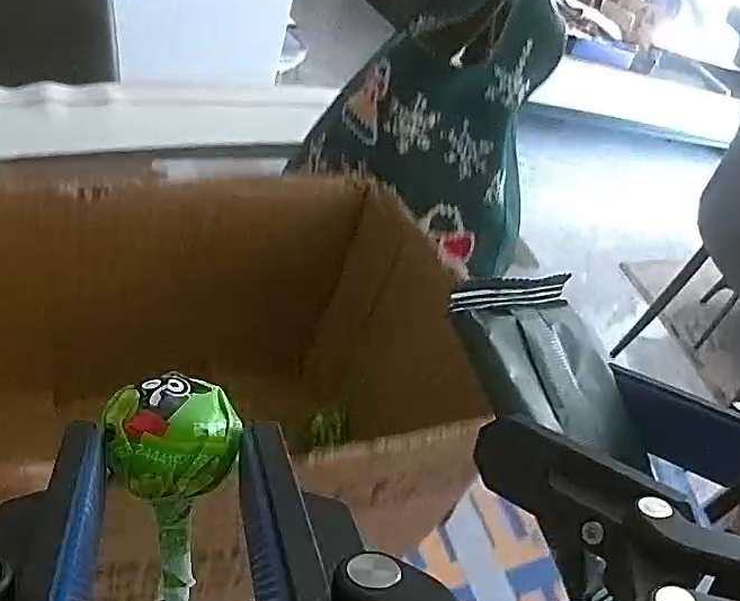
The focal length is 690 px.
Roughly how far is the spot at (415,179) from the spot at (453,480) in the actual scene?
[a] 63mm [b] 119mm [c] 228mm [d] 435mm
[c] 228mm
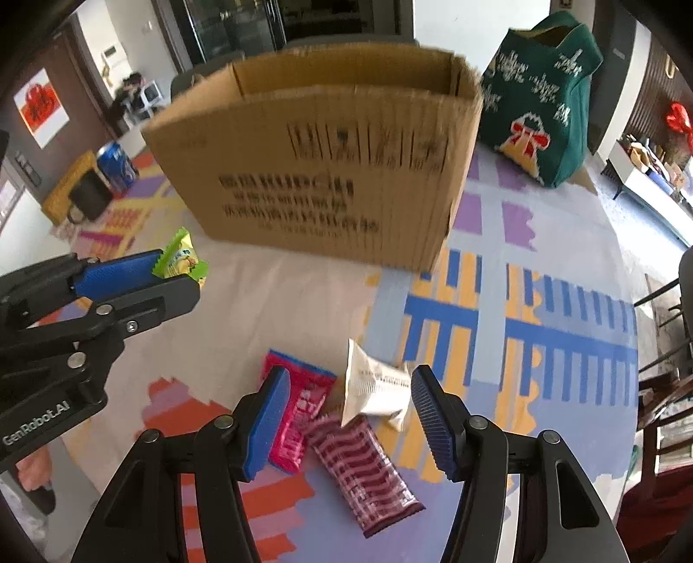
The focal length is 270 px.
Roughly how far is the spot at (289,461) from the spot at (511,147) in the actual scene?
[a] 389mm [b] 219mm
[a] 389mm
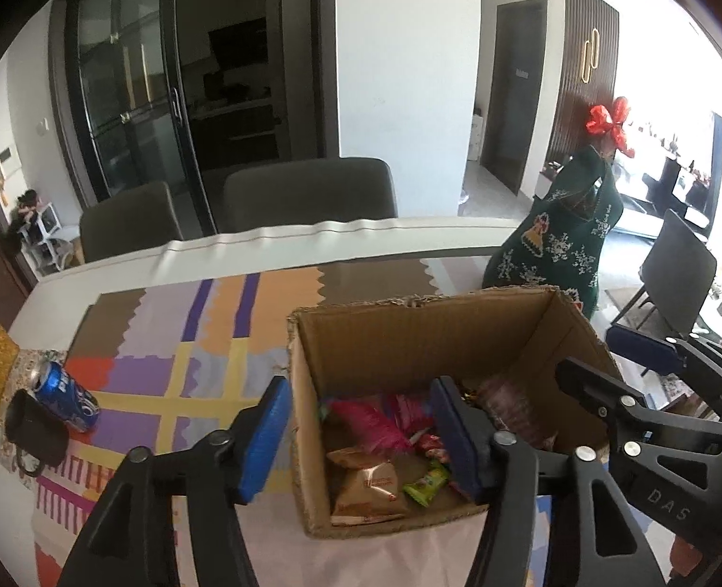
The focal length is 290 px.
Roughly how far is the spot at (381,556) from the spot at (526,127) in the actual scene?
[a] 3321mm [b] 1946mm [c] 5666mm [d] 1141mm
[a] 3321mm
